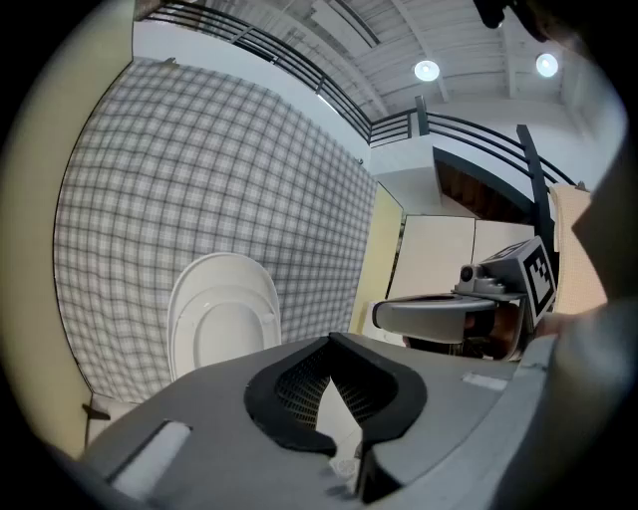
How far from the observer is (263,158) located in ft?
1.896

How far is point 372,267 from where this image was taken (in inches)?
56.58

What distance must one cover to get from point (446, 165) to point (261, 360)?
2.697m

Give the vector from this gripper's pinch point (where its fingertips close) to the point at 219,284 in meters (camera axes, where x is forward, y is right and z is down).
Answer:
(0.270, -0.299, 0.028)

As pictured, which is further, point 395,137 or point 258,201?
point 395,137

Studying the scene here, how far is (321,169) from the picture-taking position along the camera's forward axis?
31.99 inches

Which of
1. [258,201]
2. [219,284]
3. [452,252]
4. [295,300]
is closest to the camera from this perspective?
[219,284]

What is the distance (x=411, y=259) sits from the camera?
172.5 cm

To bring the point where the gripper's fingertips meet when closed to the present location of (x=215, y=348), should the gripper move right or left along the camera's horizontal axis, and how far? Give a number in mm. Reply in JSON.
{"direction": "left", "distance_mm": 346}

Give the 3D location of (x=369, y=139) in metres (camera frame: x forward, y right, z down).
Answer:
(2.237, 0.854, -2.080)

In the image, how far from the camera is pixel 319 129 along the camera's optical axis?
29.08 inches

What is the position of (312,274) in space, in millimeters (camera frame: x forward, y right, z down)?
(910, -55, 113)

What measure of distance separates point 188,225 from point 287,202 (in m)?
0.443

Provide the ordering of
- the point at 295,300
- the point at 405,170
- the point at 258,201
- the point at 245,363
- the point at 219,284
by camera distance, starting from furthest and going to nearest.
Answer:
the point at 405,170 > the point at 295,300 > the point at 258,201 > the point at 219,284 > the point at 245,363

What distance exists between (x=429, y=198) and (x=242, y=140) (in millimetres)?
2832

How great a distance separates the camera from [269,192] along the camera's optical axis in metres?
0.634

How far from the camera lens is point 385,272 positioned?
1.661m

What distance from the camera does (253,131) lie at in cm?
51.7

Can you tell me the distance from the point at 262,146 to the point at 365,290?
4.509 feet

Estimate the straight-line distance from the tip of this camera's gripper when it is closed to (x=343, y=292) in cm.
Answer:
109.9

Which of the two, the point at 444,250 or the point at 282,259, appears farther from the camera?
the point at 444,250

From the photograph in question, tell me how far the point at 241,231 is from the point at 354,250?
0.848 m

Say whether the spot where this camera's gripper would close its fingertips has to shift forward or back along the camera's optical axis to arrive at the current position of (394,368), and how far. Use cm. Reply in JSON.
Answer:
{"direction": "back", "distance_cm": 5.4}

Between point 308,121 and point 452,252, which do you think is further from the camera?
point 452,252

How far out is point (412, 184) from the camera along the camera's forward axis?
2059 millimetres

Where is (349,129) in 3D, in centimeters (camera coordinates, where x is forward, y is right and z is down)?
(188.3, 42.4, -192.5)

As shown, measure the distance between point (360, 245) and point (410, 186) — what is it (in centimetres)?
176.5
